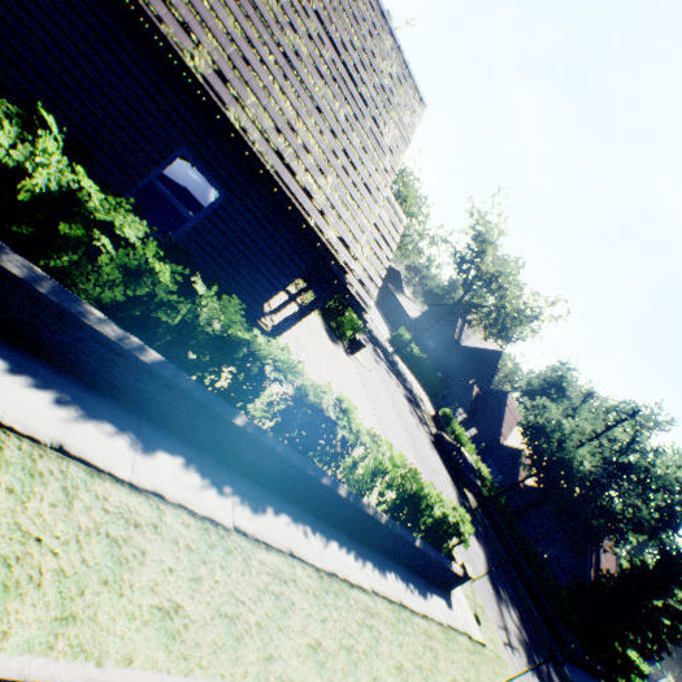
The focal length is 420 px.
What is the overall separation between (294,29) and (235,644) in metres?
10.2

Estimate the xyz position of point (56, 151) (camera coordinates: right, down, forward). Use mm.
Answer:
(-3428, -2285, 5447)

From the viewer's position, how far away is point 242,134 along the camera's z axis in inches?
281

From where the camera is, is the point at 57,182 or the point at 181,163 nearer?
the point at 57,182

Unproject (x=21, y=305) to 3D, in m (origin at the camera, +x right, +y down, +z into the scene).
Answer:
(-3.69, -0.39, 5.14)

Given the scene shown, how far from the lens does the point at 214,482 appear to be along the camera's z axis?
21.4ft

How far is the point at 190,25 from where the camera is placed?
662 centimetres

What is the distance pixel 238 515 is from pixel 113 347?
10.1ft

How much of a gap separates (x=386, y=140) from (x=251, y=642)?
34.6 ft

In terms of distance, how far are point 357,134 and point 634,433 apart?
93.1ft

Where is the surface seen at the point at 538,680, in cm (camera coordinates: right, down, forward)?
(771, 1323, 1499)

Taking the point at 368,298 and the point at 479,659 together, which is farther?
the point at 479,659

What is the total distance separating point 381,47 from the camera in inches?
424

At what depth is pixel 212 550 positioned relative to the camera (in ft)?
18.3

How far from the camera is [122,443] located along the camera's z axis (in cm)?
552

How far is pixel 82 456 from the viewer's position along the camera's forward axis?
16.1 feet

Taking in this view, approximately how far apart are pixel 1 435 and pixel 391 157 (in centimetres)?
963

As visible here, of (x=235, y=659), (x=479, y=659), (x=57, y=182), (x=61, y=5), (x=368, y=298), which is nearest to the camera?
(x=235, y=659)

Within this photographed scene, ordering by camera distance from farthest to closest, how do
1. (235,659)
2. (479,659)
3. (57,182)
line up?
(479,659), (57,182), (235,659)

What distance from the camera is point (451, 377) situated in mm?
57213

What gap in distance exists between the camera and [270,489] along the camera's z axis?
771 centimetres

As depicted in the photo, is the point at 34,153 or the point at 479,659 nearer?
the point at 34,153

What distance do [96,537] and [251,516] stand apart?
2.69m
